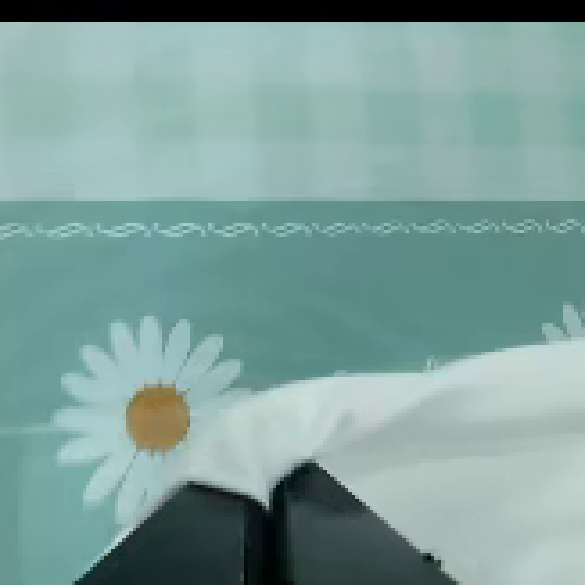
- Tell me which of the surface at 52,532 and the surface at 414,66 sits nearer to the lens.
- The surface at 52,532
- Tell me which of the surface at 55,489 and the surface at 403,217 sits nearer to the lens.
- The surface at 55,489
- What's the camera depth reading for the surface at 23,518?
- Around 47 centimetres
- If you measured straight from the surface at 23,518 to the surface at 414,66 with a ruler, what would you get?
- Around 39 centimetres
- Between the surface at 41,532 and the surface at 116,493, what's the distance?
- Around 5 centimetres
- distance camera the surface at 116,493
- Around 48 centimetres
